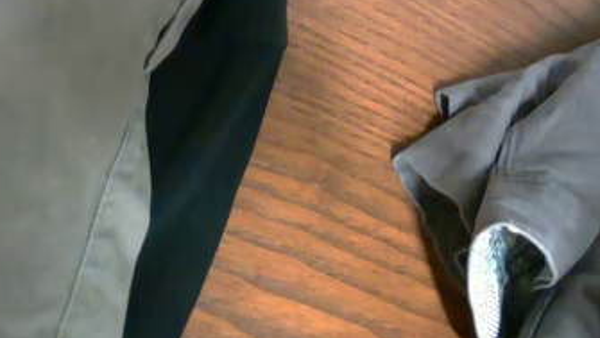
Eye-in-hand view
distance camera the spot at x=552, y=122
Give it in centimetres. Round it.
~25 centimetres

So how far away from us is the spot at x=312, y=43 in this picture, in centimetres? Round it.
~26 centimetres

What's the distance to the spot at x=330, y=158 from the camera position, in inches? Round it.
~10 inches

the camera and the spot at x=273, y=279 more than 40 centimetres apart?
no

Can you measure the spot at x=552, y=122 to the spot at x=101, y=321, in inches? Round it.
~8 inches

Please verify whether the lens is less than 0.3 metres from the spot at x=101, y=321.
yes

